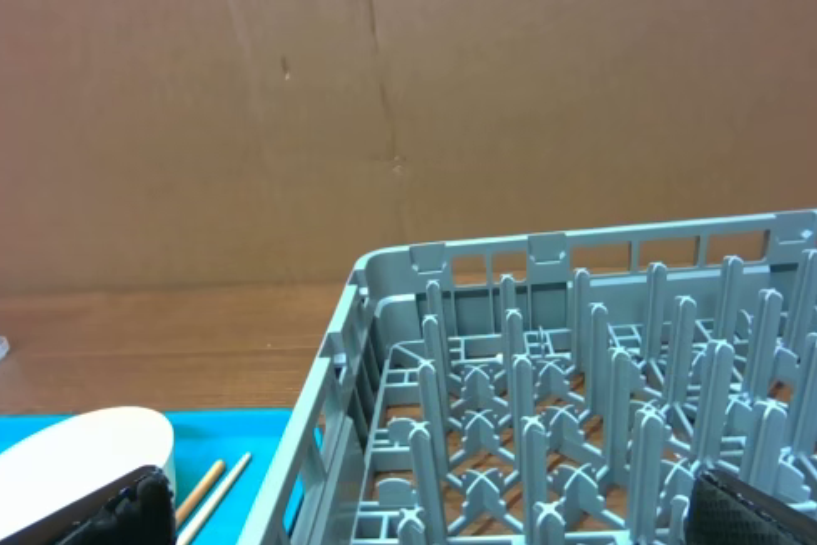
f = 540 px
Query: Still short of the teal tray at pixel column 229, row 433 after the jaws advance 49 cm straight ahead?
[A] Yes [B] No
Result: [B] No
Query: To get my fingers lined up with the teal tray, which way and how far do I move sideways?
[A] left: 15.1 cm [B] right: 15.1 cm
Result: [A] left: 15.1 cm
